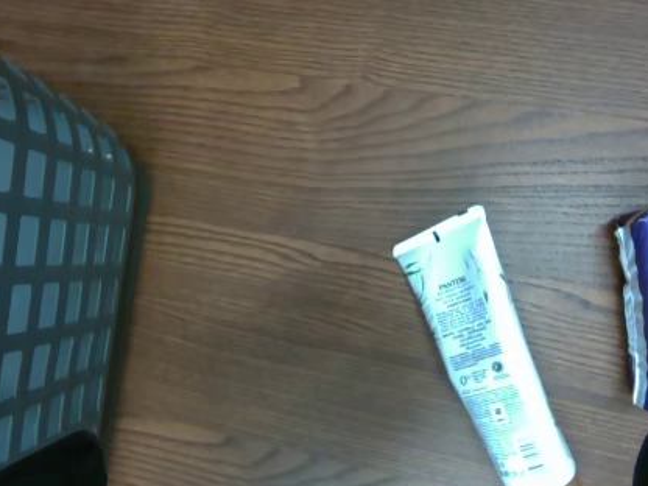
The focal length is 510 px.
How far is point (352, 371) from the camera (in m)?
0.386
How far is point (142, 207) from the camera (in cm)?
40.6
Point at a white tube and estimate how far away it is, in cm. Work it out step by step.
Position in the image: (449, 262)
Edges: (458, 393), (532, 359)
Span in pixels = sqrt((532 - 458)^2 + (393 - 359)^2) = 81 px
Real span ≈ 5.3 cm
Depth = focal length * real span / span in pixels = 510 * 5.3 / 81 = 33.4 cm
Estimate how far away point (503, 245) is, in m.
0.368
